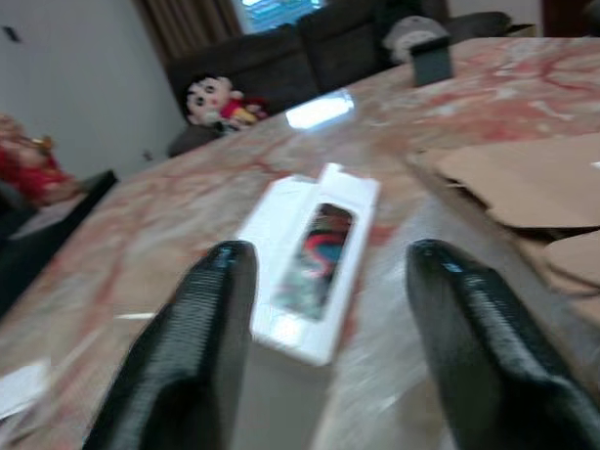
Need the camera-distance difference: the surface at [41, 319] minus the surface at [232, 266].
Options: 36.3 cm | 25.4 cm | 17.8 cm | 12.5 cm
36.3 cm

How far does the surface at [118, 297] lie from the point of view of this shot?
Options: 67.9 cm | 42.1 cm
42.1 cm

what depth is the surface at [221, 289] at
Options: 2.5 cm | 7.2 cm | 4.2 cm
7.2 cm

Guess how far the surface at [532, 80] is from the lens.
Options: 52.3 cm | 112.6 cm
52.3 cm

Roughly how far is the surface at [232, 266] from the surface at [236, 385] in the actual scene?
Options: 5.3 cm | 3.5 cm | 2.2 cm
2.2 cm

